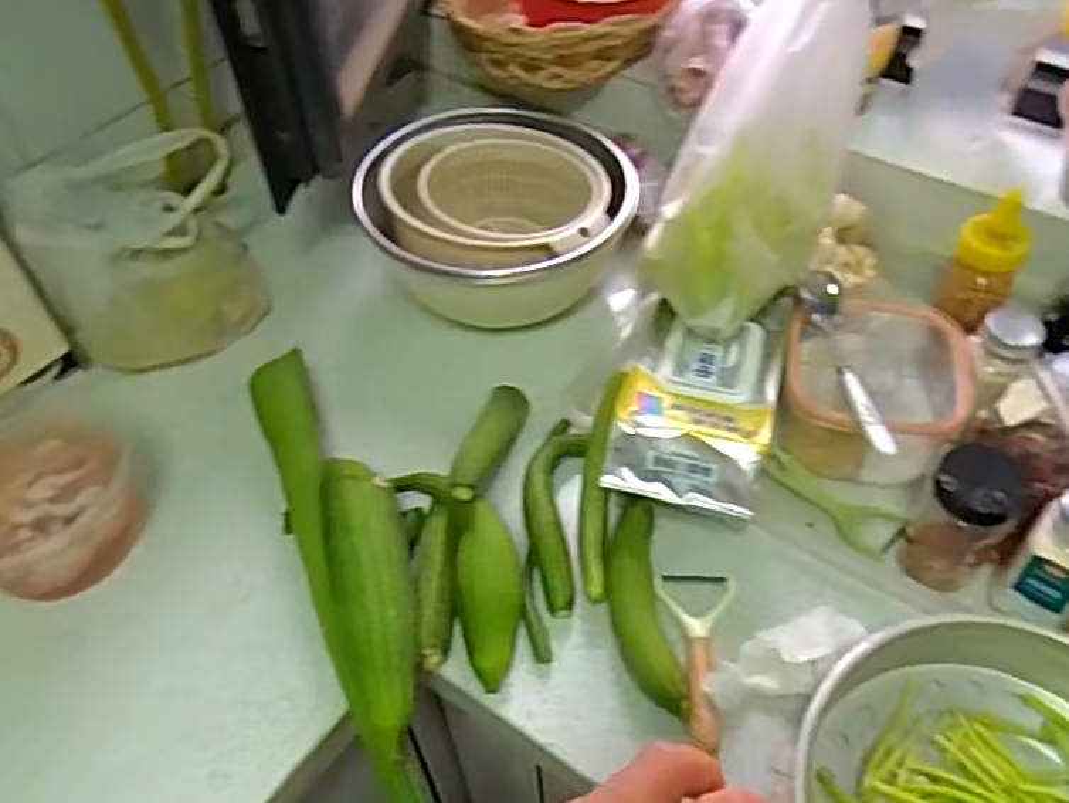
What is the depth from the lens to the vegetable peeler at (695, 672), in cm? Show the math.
Opposite edges: (694, 574), (694, 745)
True size parallel to the image plane ≈ 12.1 cm
Apparent size = 745 - 574 = 171 px
Focal length ≈ 880 px
Depth = focal length * true size / apparent size = 880 * 12.1 / 171 = 62.3 cm
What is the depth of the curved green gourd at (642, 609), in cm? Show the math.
Opposite edges: (627, 496), (669, 713)
True size parallel to the image plane ≈ 16.2 cm
Apparent size = sqrt((669 - 627)^2 + (713 - 496)^2) = 221 px
Depth = focal length * true size / apparent size = 880 * 16.2 / 221 = 64.5 cm
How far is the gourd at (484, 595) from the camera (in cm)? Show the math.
Opposite edges: (483, 498), (494, 693)
True size parallel to the image plane ≈ 14.3 cm
Apparent size = sqrt((494 - 483)^2 + (693 - 498)^2) = 195 px
Depth = focal length * true size / apparent size = 880 * 14.3 / 195 = 64.5 cm
